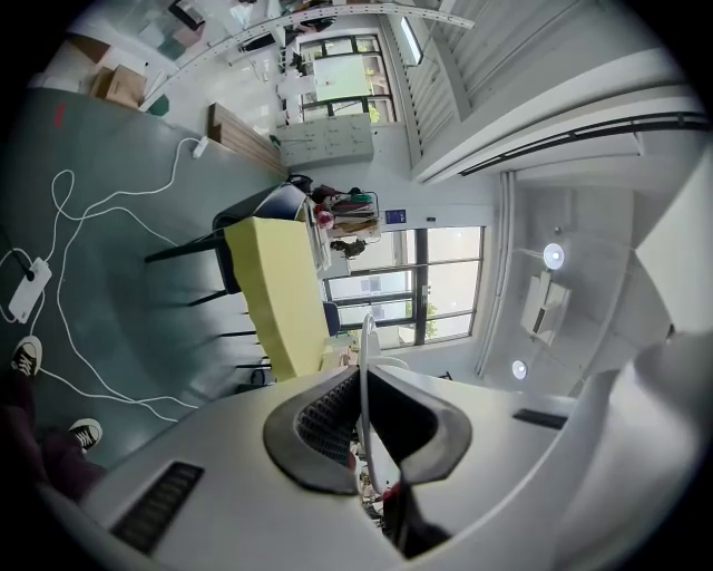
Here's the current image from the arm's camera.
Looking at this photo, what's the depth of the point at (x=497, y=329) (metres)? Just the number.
4.083
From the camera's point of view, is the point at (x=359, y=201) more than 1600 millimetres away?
yes
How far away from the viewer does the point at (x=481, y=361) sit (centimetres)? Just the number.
464.2
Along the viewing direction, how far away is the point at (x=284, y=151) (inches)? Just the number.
103.8
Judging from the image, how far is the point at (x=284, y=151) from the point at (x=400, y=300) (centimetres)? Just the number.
441.1
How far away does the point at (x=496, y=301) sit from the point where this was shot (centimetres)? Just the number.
391.8
